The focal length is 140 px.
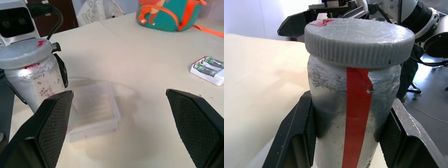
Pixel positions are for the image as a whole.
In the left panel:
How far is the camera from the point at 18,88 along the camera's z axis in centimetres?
13.5

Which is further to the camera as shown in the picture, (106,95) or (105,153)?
(106,95)

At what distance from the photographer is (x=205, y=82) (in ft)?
1.044

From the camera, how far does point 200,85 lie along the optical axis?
313mm

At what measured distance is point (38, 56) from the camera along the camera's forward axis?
0.124 m

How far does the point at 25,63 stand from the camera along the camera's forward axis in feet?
0.389

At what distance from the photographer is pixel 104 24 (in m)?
0.678

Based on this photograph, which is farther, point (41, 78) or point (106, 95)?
point (106, 95)

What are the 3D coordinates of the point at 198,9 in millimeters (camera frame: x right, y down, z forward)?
(305, -257, 480)

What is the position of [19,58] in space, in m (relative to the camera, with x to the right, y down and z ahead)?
(-0.077, -0.021, 0.115)

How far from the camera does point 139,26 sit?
61.4 centimetres

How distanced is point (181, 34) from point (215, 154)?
1.793 feet

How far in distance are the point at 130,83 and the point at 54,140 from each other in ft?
0.926

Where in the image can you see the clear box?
[93, 111]

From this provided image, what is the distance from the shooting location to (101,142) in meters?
0.236

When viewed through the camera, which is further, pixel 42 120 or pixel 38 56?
pixel 38 56

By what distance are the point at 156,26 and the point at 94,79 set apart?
14.62 inches

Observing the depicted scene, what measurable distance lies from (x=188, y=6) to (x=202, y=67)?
0.269m
